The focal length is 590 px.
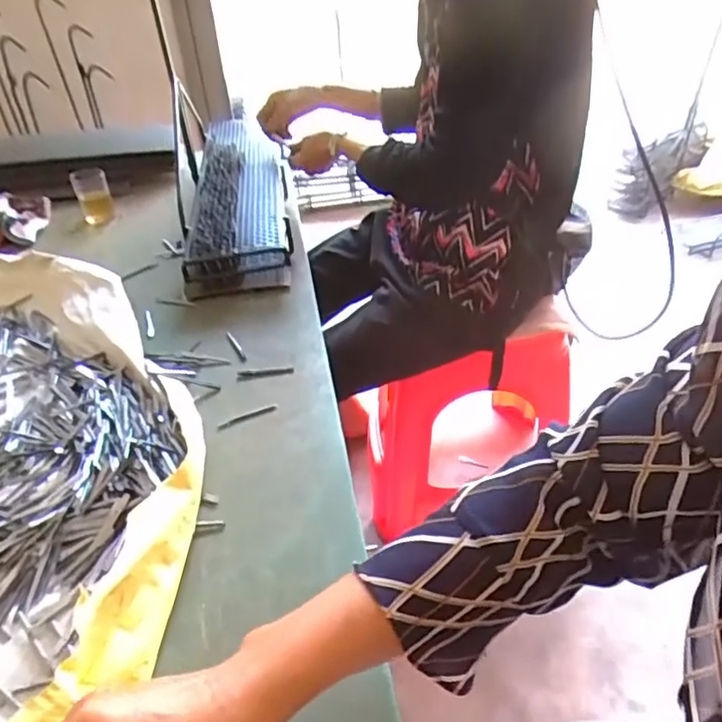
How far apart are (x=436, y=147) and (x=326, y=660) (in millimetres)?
727

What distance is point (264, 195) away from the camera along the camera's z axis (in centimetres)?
99.8

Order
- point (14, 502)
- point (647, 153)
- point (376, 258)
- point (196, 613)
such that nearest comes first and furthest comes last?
point (196, 613)
point (14, 502)
point (376, 258)
point (647, 153)

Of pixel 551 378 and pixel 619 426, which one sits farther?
pixel 551 378

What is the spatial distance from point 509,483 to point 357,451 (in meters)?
1.155

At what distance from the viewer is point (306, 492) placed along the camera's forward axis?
57.4 centimetres

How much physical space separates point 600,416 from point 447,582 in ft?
0.403

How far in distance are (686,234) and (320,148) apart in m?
1.793

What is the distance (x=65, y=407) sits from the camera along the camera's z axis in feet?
2.230

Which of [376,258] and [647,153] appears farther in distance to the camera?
[647,153]

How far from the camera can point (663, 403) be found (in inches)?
11.06

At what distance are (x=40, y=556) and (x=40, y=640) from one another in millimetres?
85

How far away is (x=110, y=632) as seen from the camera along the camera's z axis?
432mm

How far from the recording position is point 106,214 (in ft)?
3.754

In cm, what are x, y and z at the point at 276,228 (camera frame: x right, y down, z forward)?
(-12.7, -19.8, 88.9)

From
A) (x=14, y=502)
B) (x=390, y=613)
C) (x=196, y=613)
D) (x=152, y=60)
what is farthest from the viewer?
(x=152, y=60)

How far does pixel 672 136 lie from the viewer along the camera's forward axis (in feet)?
8.162

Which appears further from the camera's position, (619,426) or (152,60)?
(152,60)

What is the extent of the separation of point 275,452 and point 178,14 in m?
1.871

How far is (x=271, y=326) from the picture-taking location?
2.705 ft

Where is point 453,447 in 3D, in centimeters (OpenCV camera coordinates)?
(21.6, 20.2, 138.4)

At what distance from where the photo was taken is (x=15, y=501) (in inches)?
22.26

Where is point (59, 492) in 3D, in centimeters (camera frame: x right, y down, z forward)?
(-28.7, 12.5, 56.5)
